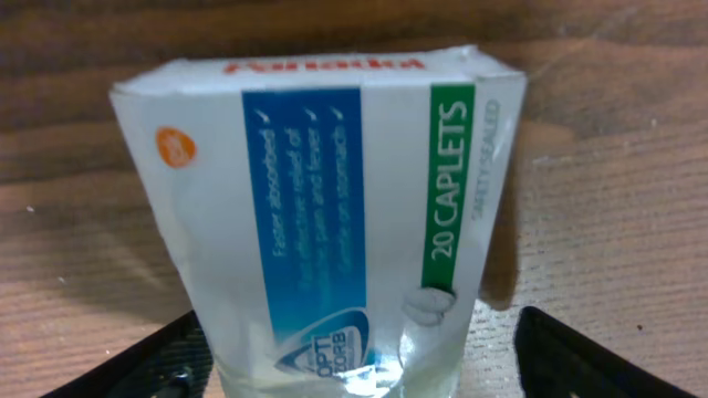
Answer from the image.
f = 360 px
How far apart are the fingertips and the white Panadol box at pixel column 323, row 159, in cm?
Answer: I estimate 6.3 cm.
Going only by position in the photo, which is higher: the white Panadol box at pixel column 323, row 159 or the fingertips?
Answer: The white Panadol box at pixel column 323, row 159 is higher in the photo.
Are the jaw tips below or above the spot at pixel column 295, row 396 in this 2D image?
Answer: In the 2D image, the jaw tips are above the spot at pixel column 295, row 396.
